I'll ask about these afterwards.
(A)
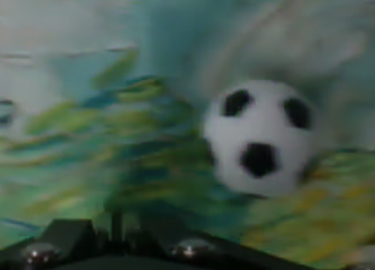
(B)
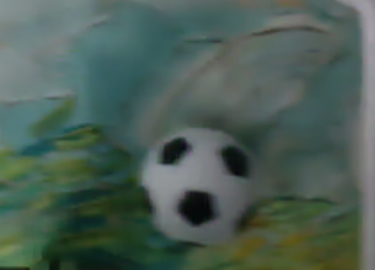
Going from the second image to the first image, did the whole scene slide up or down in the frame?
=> Up.
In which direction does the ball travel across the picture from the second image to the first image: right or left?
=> Right.
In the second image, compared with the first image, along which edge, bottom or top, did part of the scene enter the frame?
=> Top.
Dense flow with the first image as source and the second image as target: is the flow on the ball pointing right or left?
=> Left.
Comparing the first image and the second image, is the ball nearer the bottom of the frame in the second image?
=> Yes.
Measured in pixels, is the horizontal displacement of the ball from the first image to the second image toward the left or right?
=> Left.
